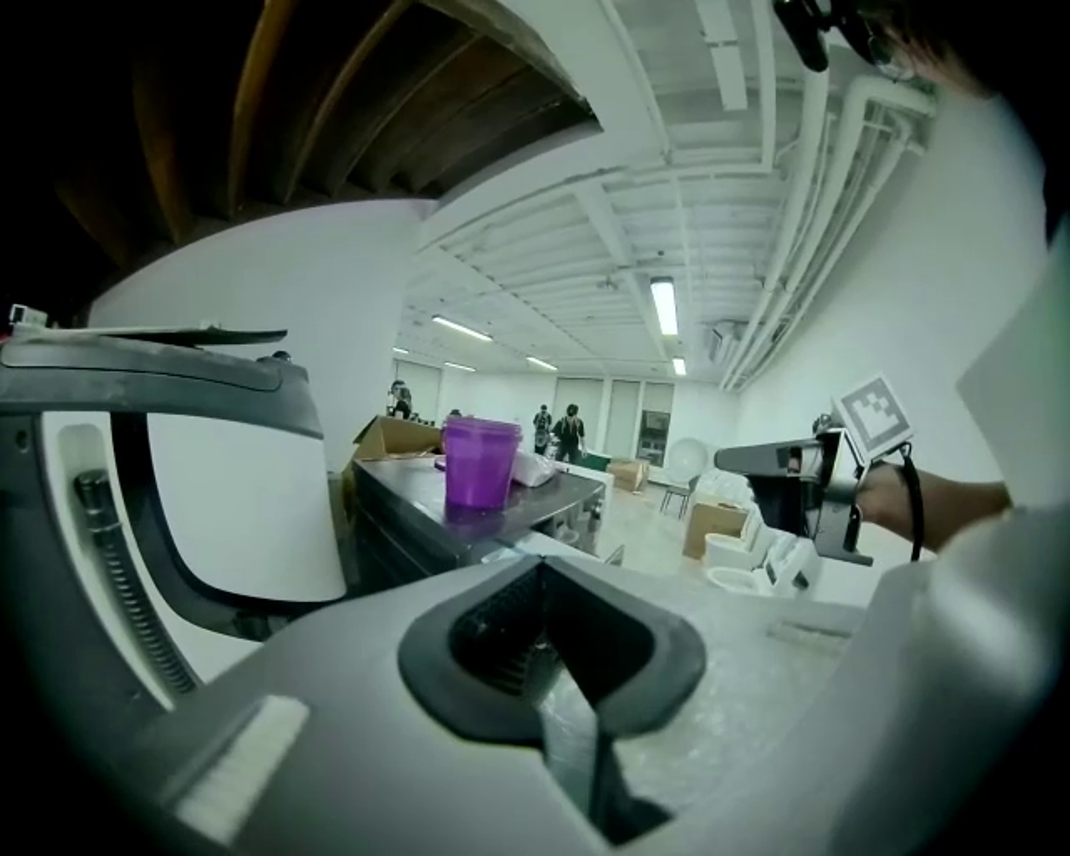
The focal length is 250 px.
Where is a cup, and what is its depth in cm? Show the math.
Pixel: (480, 462)
Opposite edges: (445, 463), (512, 463)
Span in pixels = 512 − 445 = 67 px
Actual span ≈ 13.2 cm
Depth = focal length × actual span ÷ span in pixels = 250 × 13.2 ÷ 67 = 49.3 cm
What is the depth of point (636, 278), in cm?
206.1
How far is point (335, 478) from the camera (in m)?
0.921
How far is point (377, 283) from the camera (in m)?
1.304
